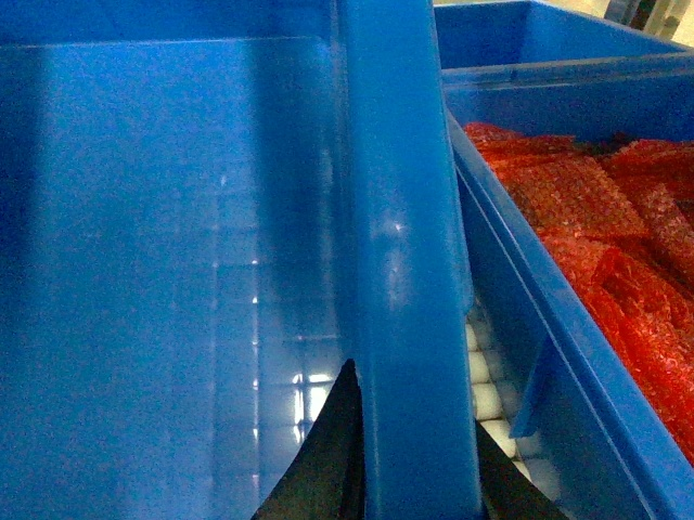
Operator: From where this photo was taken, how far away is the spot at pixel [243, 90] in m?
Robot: 0.26
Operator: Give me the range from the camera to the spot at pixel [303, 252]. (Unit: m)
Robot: 0.24
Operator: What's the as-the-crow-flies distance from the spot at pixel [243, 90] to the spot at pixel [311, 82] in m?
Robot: 0.04
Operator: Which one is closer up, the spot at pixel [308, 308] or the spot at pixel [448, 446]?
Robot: spot at pixel [448, 446]
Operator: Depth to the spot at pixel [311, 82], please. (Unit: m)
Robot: 0.27
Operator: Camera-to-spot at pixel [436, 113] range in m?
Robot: 0.07
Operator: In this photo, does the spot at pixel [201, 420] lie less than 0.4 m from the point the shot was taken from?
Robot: Yep.
